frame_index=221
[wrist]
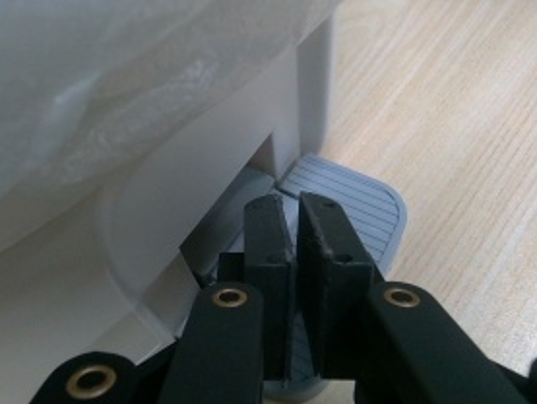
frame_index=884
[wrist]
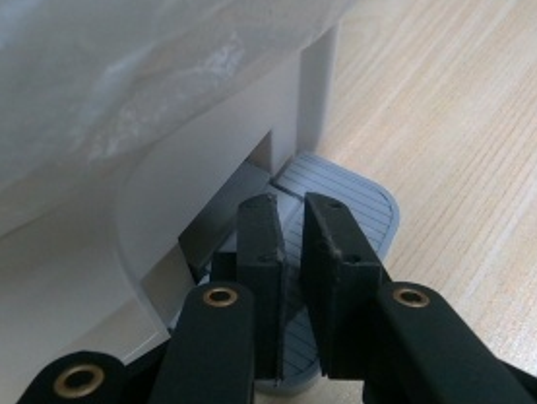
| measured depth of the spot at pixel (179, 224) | 7.7 centimeters |
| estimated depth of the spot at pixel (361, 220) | 11.3 centimeters |
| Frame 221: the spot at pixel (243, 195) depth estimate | 10.8 centimeters |
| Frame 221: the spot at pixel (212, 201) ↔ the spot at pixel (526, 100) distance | 13.0 centimeters |
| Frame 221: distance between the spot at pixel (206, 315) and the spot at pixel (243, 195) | 5.0 centimeters |
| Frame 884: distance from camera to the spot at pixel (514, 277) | 12.1 centimeters |
